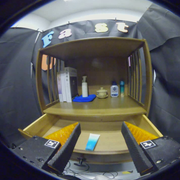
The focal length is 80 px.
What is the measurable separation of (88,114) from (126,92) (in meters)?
0.419

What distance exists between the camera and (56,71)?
528mm

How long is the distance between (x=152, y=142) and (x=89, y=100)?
48.3 centimetres

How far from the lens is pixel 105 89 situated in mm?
645

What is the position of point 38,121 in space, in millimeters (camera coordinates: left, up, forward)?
(260, -170, 308)

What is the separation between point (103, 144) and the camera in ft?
0.843

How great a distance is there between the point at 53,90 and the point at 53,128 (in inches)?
10.93

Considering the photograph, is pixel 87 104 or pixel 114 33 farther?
pixel 114 33

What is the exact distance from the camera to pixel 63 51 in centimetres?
42.8

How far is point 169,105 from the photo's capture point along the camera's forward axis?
491 millimetres

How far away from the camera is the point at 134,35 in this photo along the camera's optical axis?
79.4cm

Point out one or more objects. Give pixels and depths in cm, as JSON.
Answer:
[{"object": "countertop stand upright books", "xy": [67, 85], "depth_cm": 52.9}, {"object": "blue cloth", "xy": [84, 98], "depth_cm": 54.5}, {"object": "white pump bottle", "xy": [84, 87], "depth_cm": 62.6}, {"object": "lidded ceramic cup", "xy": [102, 93], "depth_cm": 58.1}, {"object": "blue-and-white tube", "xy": [92, 141], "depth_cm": 27.1}]

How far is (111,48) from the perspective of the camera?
15.85 inches

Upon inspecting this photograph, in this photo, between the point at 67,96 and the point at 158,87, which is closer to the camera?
the point at 67,96

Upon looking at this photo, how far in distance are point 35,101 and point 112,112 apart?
111.0 centimetres

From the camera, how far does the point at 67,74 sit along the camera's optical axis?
518 millimetres

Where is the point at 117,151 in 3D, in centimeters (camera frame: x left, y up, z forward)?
(-8.8, -25.6, 19.8)

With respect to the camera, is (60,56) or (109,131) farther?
(60,56)
